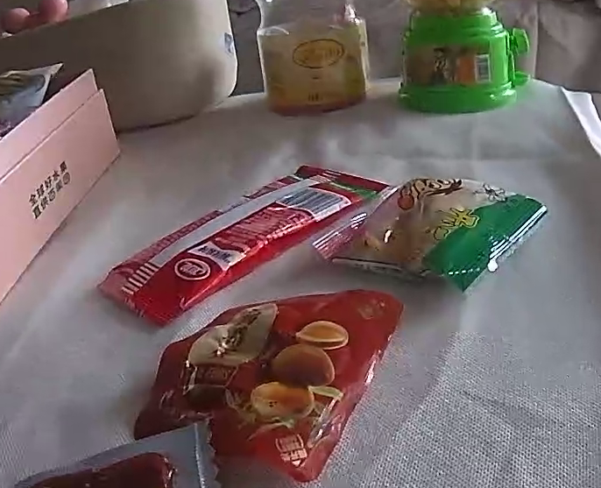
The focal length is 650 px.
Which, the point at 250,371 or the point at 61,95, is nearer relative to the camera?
the point at 250,371

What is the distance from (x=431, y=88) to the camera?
43.9cm

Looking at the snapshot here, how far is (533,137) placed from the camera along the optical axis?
14.72 inches

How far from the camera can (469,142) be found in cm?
37.9

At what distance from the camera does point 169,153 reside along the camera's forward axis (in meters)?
0.445

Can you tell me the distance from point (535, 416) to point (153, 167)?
1.036ft

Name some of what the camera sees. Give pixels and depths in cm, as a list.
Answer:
- green candy dispenser (459, 19): 42.5 cm
- long red packet (240, 244): 29.2 cm
- beige bowl (142, 46): 47.8 cm
- red bag (275, 379): 19.6 cm
- cloth-covered table (492, 458): 16.8 cm
- red-capped jar (310, 19): 45.5 cm

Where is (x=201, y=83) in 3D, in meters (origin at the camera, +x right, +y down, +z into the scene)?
(-0.080, -0.127, 0.504)

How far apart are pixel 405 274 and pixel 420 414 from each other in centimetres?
7.7

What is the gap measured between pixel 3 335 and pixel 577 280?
250 mm

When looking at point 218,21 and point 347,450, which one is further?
point 218,21

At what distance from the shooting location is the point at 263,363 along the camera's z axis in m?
0.203

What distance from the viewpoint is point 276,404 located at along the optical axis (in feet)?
0.613

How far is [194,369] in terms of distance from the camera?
8.21 inches

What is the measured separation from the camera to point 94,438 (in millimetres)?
207

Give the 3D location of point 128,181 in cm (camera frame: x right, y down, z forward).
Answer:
(-11.2, -4.2, 41.4)

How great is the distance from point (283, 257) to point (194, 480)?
0.138m
